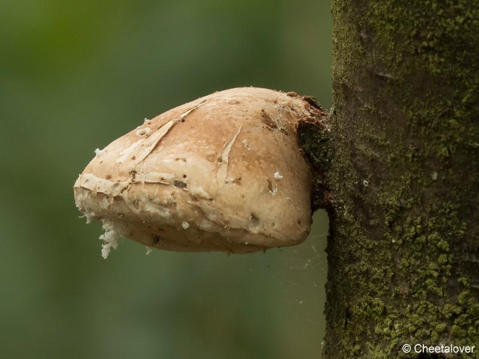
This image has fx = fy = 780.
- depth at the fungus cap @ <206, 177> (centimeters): 29.2
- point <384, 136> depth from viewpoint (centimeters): 28.6
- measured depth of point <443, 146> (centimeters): 27.1
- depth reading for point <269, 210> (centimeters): 29.3
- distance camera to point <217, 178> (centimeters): 29.2
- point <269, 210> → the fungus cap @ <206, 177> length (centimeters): 2.7
